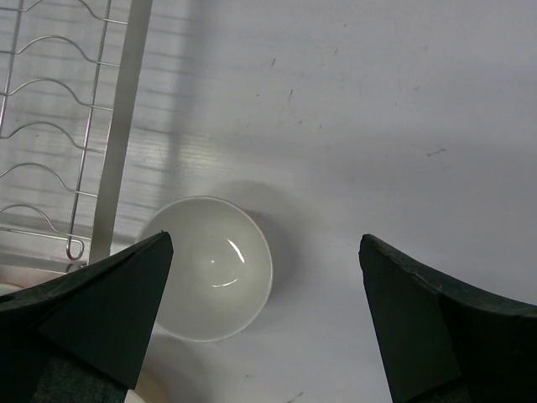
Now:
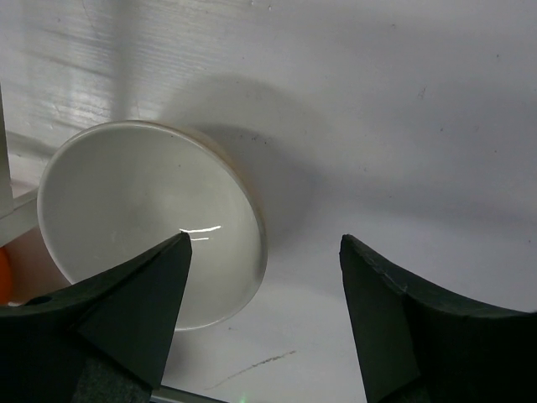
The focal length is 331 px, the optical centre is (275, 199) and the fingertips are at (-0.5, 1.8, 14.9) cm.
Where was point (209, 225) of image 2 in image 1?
[230, 279]
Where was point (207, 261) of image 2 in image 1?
[226, 303]
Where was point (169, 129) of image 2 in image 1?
[212, 197]
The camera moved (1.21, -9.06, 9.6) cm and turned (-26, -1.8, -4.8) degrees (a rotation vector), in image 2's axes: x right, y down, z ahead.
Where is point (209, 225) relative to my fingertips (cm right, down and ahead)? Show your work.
Same point in image 1: (230, 279)
Lens distortion: small
Without the rotation = (230, 279) rotated by (26, 1.8, 4.8) degrees = (241, 123)
Disparity in y = 123 - 225 = -102 px
Pixels from centre = 123 - 199 = -76 px
Depth = (focal length * move down - pixels from centre * move ahead) / disparity = (331 * (-9.06) - (-76) * 9.6) / (-102) = (-2998.86 - (-729.6)) / (-102) = -2269.26 / (-102) = 22.2 cm
Right of the camera = (x - centre x) * depth / focal length = (209 - 275) * 22.2 / 331 = -4.4 cm
Down from the camera = (y - centre y) * depth / focal length = (225 - 199) * 22.2 / 331 = 1.7 cm
Offset = (right, down, depth) - fingertips = (-4.4, 1.7, 22.2) - (-0.5, 1.8, 14.9) = (-3.9, -0.1, 7.3) cm
Would the fingertips close on that exact spot? no
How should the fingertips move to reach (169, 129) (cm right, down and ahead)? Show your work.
Same point in image 1: (212, 197)
Lens distortion: small
Without the rotation = (212, 197) rotated by (26, 1.8, 4.8) degrees = (223, 30)
Disparity in y = 30 - 129 = -99 px
Pixels from centre = 30 - 199 = -169 px
Depth = (focal length * move down - pixels from centre * move ahead) / disparity = (331 * (-9.06) - (-169) * 9.6) / (-99) = (-2998.86 - (-1622.4)) / (-99) = -1376.46 / (-99) = 13.9 cm
Right of the camera = (x - centre x) * depth / focal length = (169 - 275) * 13.9 / 331 = -4.5 cm
Down from the camera = (y - centre y) * depth / focal length = (129 - 199) * 13.9 / 331 = -2.9 cm
Offset = (right, down, depth) - fingertips = (-4.5, -2.9, 13.9) - (-0.5, 1.8, 14.9) = (-4.0, -4.7, -1.0) cm
Would the fingertips close on that exact spot? no
